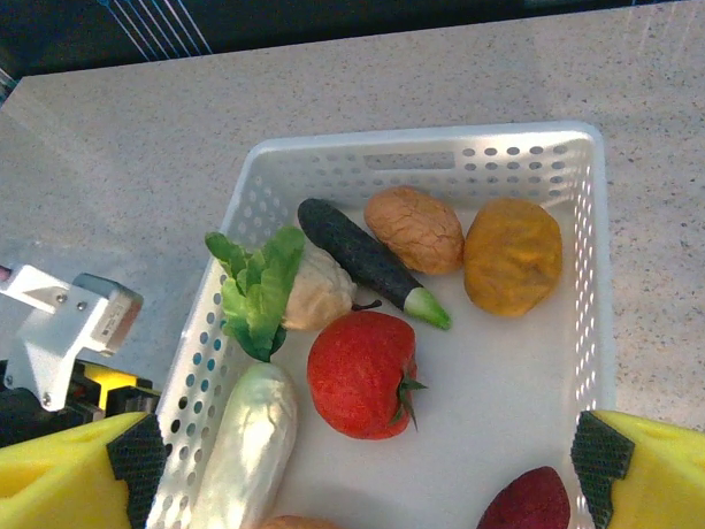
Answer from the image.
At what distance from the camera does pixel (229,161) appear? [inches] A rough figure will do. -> 19 in
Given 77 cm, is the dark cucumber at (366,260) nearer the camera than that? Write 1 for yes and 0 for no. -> 1
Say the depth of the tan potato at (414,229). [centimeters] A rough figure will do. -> 32 cm
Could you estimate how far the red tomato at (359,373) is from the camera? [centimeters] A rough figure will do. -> 26 cm
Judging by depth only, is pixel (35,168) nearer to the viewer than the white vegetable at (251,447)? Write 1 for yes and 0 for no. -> 0
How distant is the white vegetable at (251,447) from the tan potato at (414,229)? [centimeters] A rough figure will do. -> 18 cm
